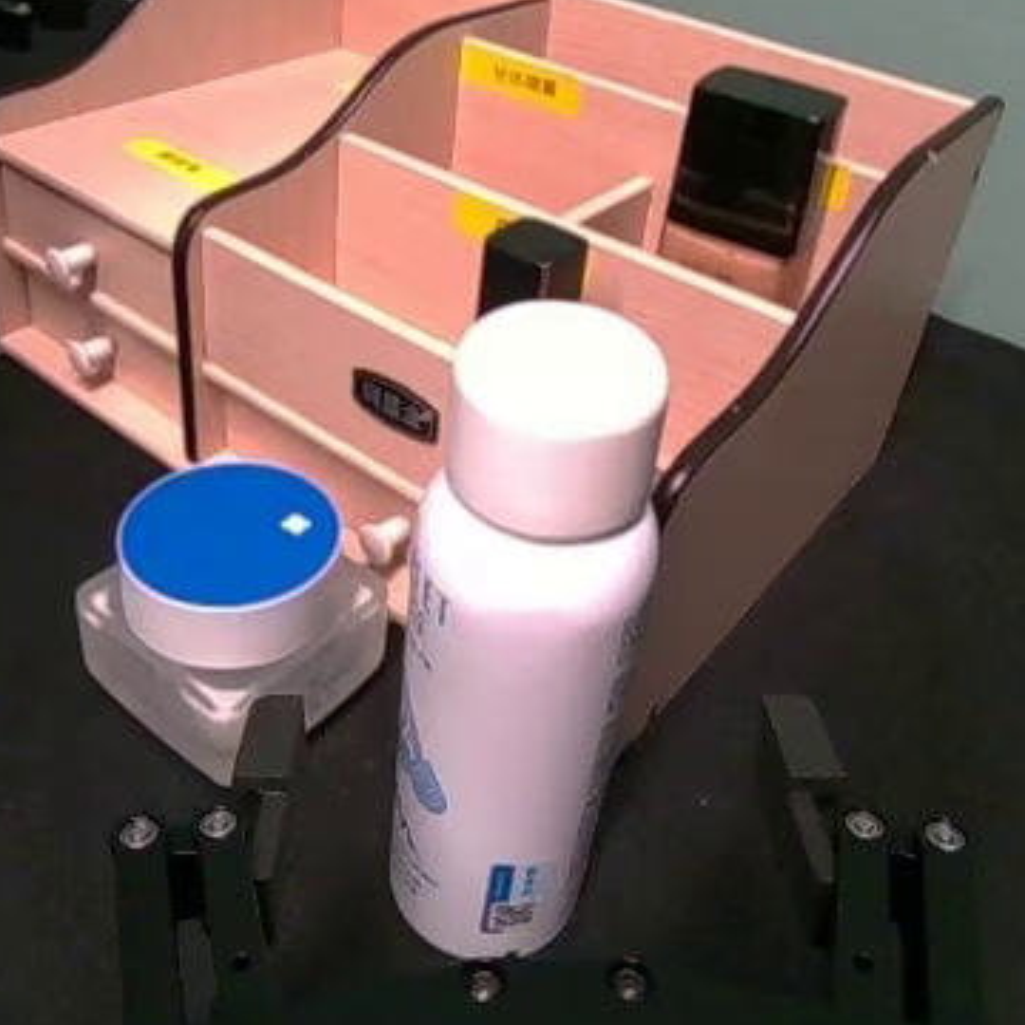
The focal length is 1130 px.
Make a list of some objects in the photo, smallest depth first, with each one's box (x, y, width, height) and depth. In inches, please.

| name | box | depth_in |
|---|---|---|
| white bottle | [390, 302, 279, 655] | 7.2 |
| jar with blue lid | [77, 458, 310, 325] | 10.2 |
| bottle with black cap | [661, 68, 185, 237] | 12.0 |

